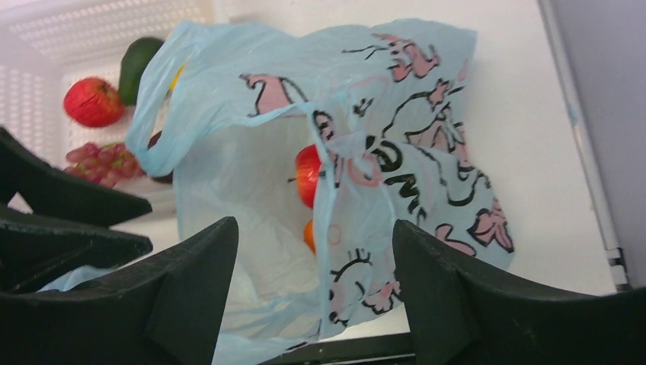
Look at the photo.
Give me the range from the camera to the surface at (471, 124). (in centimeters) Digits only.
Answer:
40.9
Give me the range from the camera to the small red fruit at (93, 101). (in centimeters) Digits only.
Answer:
42.1
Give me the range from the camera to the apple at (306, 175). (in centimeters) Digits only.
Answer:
36.7
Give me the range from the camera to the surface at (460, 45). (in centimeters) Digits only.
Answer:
37.3
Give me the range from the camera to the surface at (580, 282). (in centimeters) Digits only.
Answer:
37.4
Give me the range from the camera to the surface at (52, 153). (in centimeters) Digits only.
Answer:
47.5
